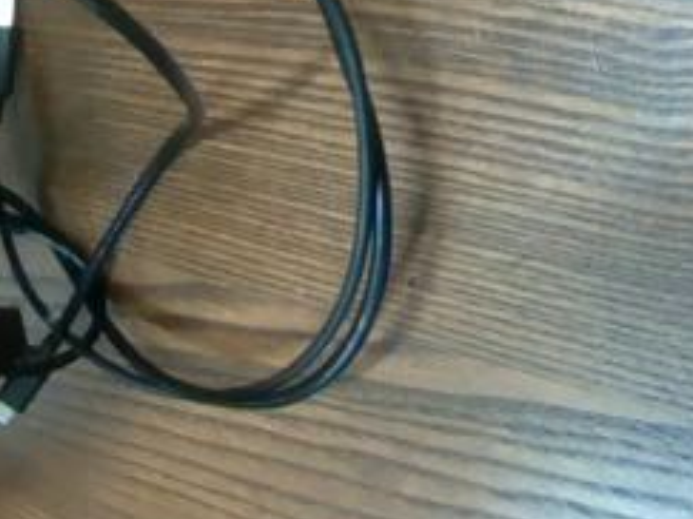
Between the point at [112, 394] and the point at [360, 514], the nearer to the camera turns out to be the point at [360, 514].
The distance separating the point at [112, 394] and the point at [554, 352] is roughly 172 mm.
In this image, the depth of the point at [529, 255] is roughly 242 mm.
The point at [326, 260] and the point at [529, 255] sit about 62 mm from each other.
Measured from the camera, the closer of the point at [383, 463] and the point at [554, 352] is the point at [554, 352].
